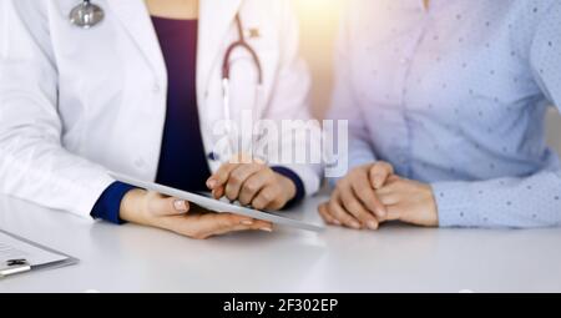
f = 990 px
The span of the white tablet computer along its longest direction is 24.0cm.
